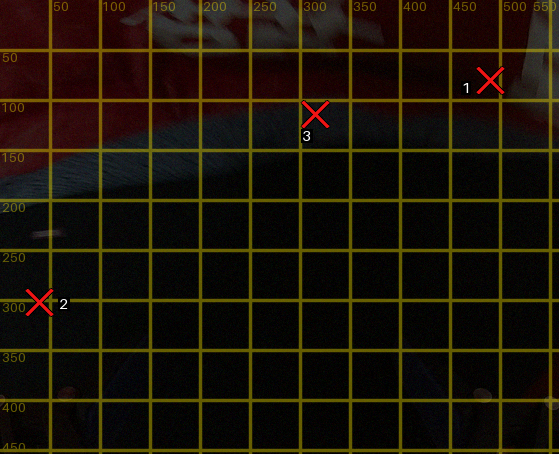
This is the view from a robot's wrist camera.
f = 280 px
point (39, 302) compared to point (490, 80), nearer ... Point (39, 302).
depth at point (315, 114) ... 0.151 m.
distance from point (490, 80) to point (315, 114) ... 0.181 m.
